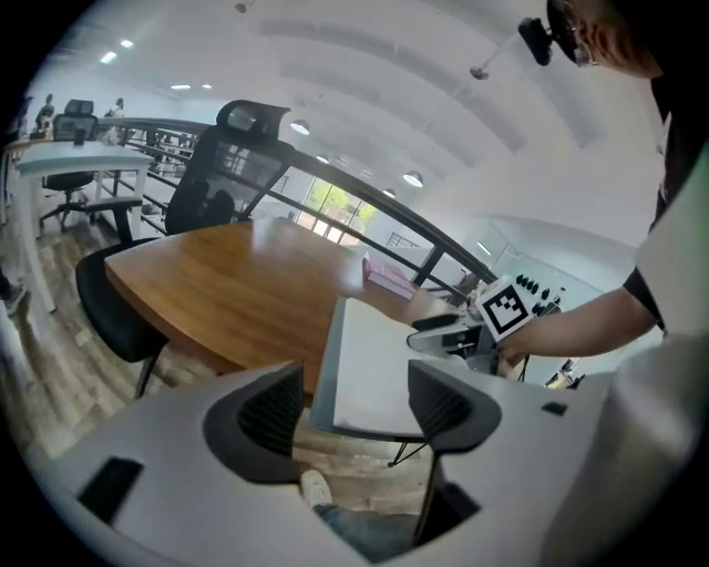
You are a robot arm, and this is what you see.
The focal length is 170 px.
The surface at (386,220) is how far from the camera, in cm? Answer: Approx. 563.7 centimeters.
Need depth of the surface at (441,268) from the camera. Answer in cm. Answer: Approx. 248.3 centimeters.
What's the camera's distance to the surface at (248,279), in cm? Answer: Approx. 21.5 centimeters.
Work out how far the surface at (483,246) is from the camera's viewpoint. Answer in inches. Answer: Approx. 130.7 inches.
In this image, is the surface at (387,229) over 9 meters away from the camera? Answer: Nope.
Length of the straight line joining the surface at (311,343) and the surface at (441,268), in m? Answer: Approx. 2.721 meters.
